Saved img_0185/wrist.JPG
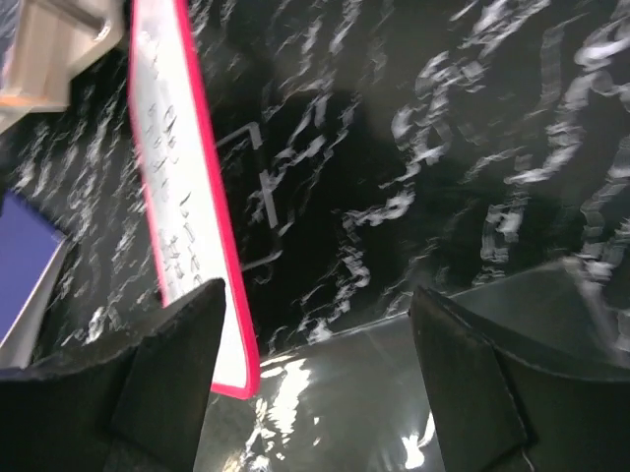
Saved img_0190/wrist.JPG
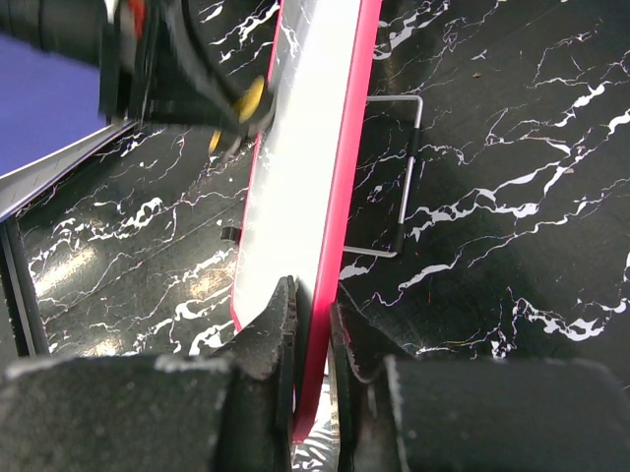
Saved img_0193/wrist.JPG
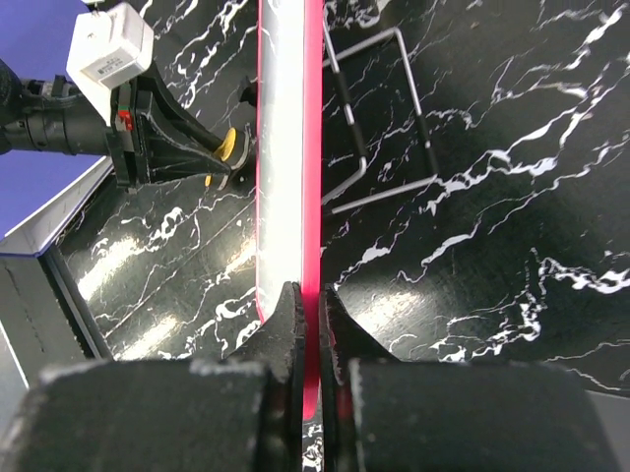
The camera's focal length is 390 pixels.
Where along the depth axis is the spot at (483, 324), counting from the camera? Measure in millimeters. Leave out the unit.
335
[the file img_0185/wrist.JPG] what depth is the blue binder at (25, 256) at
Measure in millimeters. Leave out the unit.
582
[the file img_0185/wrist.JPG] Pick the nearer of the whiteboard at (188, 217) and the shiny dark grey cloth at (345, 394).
whiteboard
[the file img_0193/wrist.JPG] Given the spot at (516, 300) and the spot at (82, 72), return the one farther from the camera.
spot at (516, 300)
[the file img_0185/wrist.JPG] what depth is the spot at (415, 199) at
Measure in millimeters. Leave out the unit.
336
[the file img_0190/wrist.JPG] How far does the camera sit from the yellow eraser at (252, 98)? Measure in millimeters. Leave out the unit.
283
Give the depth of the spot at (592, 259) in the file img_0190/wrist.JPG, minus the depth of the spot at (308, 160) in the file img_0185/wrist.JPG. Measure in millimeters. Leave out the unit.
-77
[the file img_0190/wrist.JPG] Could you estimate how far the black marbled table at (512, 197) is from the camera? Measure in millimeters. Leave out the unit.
339
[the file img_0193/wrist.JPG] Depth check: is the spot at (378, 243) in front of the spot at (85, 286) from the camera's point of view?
Yes
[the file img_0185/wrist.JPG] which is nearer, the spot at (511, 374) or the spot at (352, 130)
spot at (511, 374)
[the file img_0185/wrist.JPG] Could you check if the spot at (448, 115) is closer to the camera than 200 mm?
No
